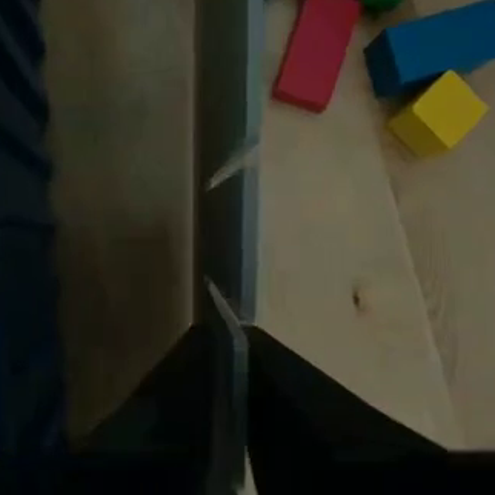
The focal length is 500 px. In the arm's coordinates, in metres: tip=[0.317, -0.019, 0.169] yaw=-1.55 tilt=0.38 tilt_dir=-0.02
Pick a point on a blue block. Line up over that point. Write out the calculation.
Blue block: pixel (455, 39)
Where the gripper would land: (195, 304)
Offset right in the image ~ 0.140 m
Offset up in the image ~ 0.143 m
Image right, in the arm's axes = (cos(yaw), sin(yaw)) = (cos(-1.55), sin(-1.55)) = (0.021, -1.000)
Image up, in the arm's axes = (-sin(yaw), cos(yaw)) = (1.000, 0.021)
Move = offset right * image right + offset up * image up = 0.140 * (0.021, -1.000) + 0.143 * (1.000, 0.021) = (0.146, -0.137) m
Goal = tip + move = (0.317, -0.019) + (0.146, -0.137) = (0.463, -0.156) m
Length of the move = sqrt(0.146**2 + (-0.137)**2) = 0.200 m
Lined up already (within 0.02 m)? 0.200 >= 0.02, so no
